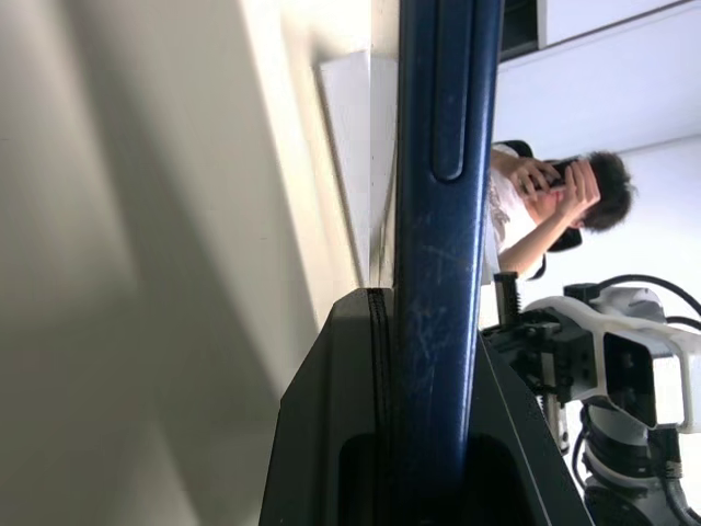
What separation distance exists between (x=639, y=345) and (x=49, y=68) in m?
0.245

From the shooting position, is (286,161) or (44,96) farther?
(286,161)

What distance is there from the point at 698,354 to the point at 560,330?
6.4cm

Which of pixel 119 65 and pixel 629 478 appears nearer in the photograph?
pixel 119 65

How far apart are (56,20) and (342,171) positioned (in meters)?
0.147

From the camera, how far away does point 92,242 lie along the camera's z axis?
0.086m

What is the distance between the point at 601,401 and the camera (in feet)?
0.793

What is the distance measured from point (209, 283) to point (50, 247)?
0.129 feet

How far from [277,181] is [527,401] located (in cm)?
11.3

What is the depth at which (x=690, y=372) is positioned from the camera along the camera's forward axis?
19.7 centimetres

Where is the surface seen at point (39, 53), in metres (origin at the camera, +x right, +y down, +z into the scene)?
(-0.060, -0.041, 0.082)

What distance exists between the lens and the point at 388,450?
6.0cm

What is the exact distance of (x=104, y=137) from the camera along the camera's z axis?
0.303 feet

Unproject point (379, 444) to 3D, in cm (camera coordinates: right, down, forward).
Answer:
(0.4, 2.6, 6.1)

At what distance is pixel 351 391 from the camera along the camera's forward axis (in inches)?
2.54

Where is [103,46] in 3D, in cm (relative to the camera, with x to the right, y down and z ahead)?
(-5.6, -4.9, 9.6)

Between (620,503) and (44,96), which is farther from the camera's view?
(620,503)

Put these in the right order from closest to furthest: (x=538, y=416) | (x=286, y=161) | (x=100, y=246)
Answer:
(x=538, y=416) → (x=100, y=246) → (x=286, y=161)

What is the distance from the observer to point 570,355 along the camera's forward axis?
23.4 centimetres

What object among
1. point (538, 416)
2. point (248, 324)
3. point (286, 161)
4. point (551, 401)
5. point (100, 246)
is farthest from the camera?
point (551, 401)

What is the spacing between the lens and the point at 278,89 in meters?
0.164

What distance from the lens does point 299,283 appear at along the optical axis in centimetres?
15.5

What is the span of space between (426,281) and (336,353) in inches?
0.83
